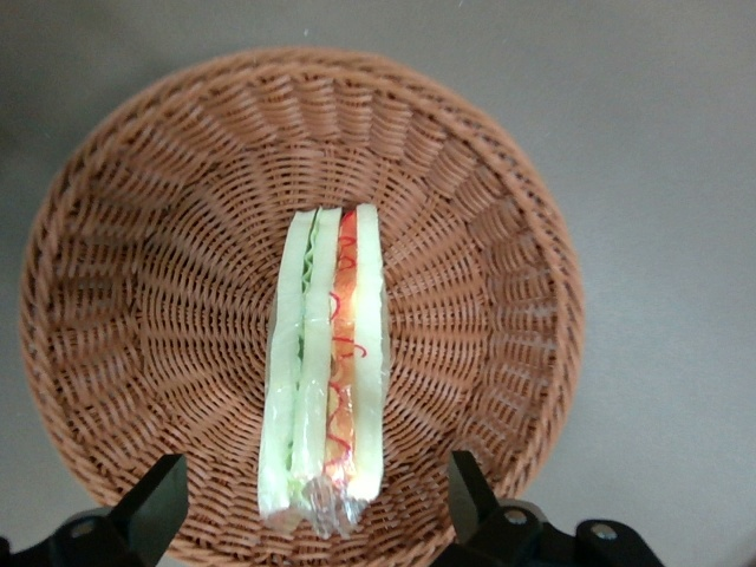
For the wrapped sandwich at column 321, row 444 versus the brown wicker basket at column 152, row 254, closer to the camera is the wrapped sandwich.
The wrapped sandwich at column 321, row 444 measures 2.1 inches across.
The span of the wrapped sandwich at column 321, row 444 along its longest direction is 5.8 inches.
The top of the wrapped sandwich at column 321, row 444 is 5.3 inches above the work surface.
